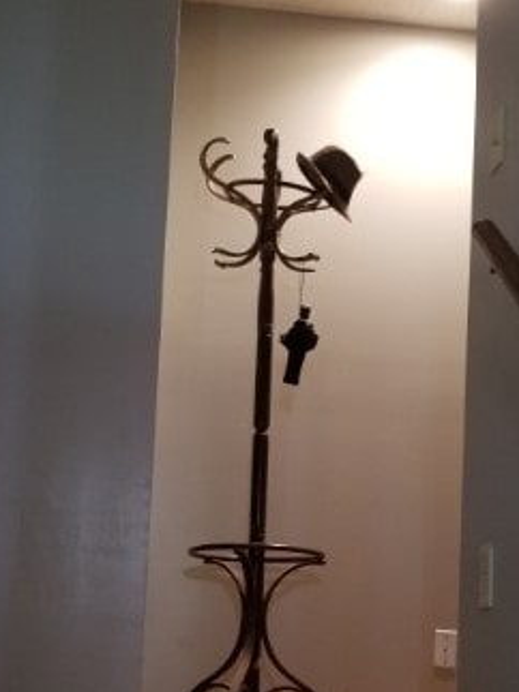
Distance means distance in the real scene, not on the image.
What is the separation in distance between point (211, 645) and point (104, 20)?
175cm

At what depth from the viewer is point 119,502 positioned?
9.66 ft

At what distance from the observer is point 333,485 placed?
11.5 feet

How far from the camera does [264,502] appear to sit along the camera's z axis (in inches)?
121

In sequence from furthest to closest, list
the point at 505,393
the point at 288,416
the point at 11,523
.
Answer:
the point at 288,416 → the point at 11,523 → the point at 505,393

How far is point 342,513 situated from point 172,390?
628mm

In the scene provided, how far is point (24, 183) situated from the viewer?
3092 millimetres

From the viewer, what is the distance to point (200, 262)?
3630 mm

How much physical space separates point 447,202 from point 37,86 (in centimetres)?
134

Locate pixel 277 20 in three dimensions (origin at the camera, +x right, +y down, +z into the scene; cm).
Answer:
(6, -102, 385)

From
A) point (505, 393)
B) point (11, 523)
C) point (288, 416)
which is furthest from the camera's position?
point (288, 416)

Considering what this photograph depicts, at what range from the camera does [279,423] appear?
140 inches

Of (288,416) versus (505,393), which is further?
(288,416)

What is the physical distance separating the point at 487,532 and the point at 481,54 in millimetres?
958

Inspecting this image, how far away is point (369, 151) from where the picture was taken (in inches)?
149

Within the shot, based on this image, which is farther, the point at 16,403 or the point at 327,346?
the point at 327,346

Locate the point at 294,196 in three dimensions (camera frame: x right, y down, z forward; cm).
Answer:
(11, -46, 374)

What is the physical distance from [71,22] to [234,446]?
4.14 feet

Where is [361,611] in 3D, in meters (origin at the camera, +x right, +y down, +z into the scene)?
(0.30, 0.79, 3.42)

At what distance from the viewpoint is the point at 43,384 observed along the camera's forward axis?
299cm

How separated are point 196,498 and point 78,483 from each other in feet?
1.97

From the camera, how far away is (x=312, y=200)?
3108 millimetres

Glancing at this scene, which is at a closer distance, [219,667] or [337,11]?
[219,667]
